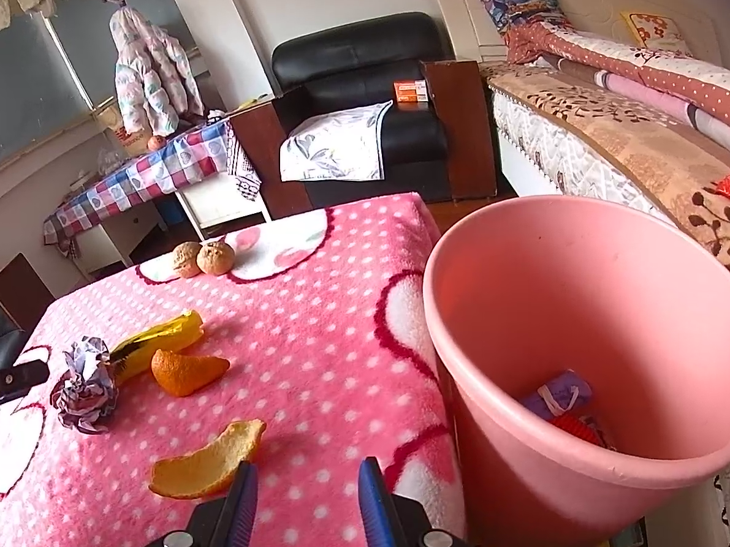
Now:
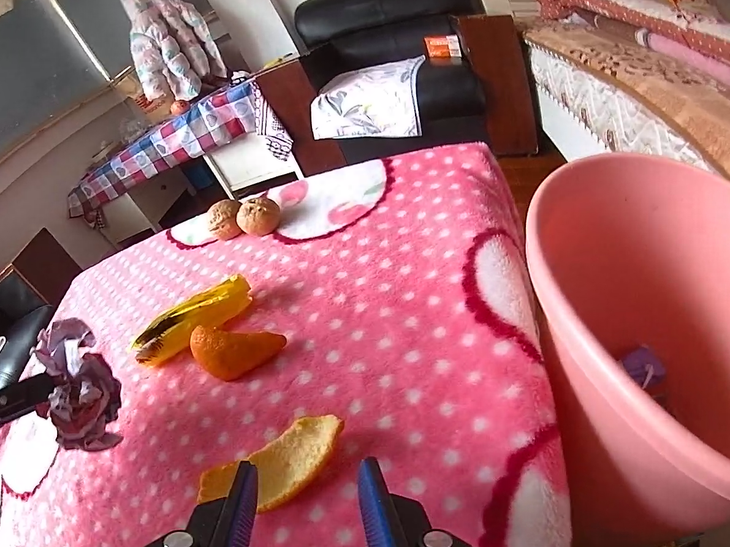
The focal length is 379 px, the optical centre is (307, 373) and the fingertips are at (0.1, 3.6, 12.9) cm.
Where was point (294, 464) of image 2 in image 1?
[229, 460]
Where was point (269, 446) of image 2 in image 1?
[209, 445]
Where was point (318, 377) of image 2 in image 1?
[253, 393]
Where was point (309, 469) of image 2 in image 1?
[238, 463]
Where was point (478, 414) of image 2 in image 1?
[374, 419]
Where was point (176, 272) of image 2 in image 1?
[142, 305]
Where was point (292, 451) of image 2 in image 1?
[227, 450]
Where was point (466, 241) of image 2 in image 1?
[383, 281]
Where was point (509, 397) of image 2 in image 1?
[400, 404]
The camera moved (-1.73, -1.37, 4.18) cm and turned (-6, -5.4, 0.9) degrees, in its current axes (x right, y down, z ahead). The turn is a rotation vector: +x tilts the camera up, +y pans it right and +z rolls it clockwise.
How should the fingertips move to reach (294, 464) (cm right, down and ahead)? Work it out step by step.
Match in image 1: (229, 460)
Lens distortion: small
With the camera's turn undone = (229, 460) rotated by (6, 5.4, -0.9) degrees = (268, 419)
Shift in y = 419 - 464 = -45 px
Pixels from centre = 419 - 373 = 46 px
Depth = (focal length * move down - pixels from centre * move ahead) / shift = (379 * (-1.37) - 46 * 4.18) / (-45) = (-519.23 - 192.28) / (-45) = -711.51 / (-45) = 15.8 cm
Right of the camera = (x - centre x) * depth / focal length = (294 - 307) * 15.8 / 379 = -0.5 cm
Down from the camera = (y - centre y) * depth / focal length = (464 - 373) * 15.8 / 379 = 3.8 cm
Offset = (right, down, depth) - fingertips = (-0.5, 3.8, 15.8) - (0.1, 3.6, 12.9) = (-0.6, 0.2, 2.9) cm
Between the fingers? no
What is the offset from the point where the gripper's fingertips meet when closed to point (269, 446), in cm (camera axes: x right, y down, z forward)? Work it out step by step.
Match in image 1: (209, 445)
Lens distortion: small
With the camera's turn undone = (209, 445) rotated by (6, 5.4, -0.9) degrees = (248, 405)
Shift in y = 405 - 446 = -41 px
Pixels from centre = 405 - 373 = 32 px
Depth = (focal length * move down - pixels from centre * move ahead) / shift = (379 * (-1.37) - 32 * 4.18) / (-41) = (-519.23 - 133.76) / (-41) = -652.99 / (-41) = 15.9 cm
Right of the camera = (x - centre x) * depth / focal length = (269 - 307) * 15.9 / 379 = -1.6 cm
Down from the camera = (y - centre y) * depth / focal length = (446 - 373) * 15.9 / 379 = 3.1 cm
Offset = (right, down, depth) - fingertips = (-1.6, 3.1, 15.9) - (0.1, 3.6, 12.9) = (-1.7, -0.5, 3.0) cm
Between the fingers? no
